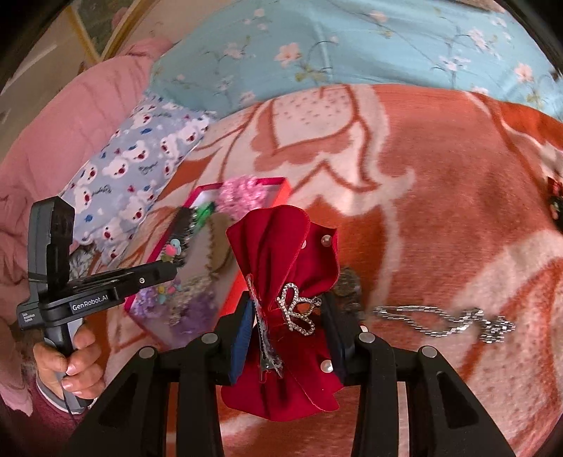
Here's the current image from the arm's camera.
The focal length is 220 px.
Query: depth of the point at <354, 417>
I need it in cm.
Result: Approximately 12.1 centimeters.
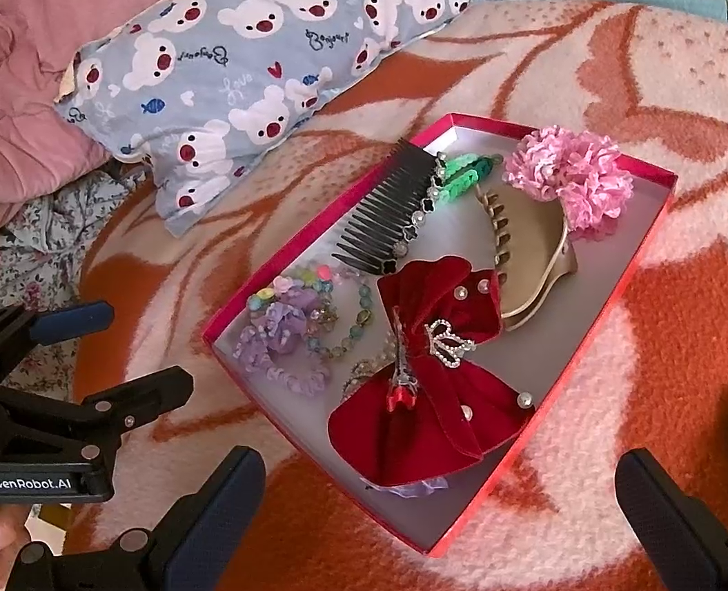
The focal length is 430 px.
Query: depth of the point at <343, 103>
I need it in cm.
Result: Approximately 50.2 centimeters.
